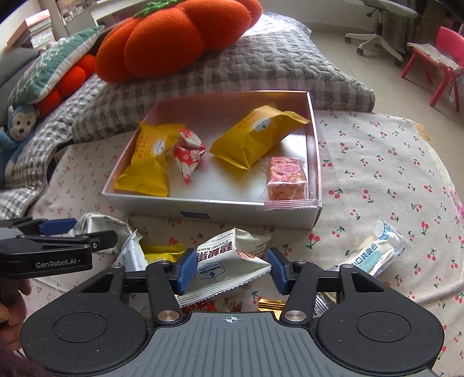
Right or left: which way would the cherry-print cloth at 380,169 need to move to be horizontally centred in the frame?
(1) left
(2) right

1

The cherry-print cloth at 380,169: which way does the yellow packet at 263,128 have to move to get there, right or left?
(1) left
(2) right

2

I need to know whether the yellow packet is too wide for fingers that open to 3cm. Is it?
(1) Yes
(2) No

1

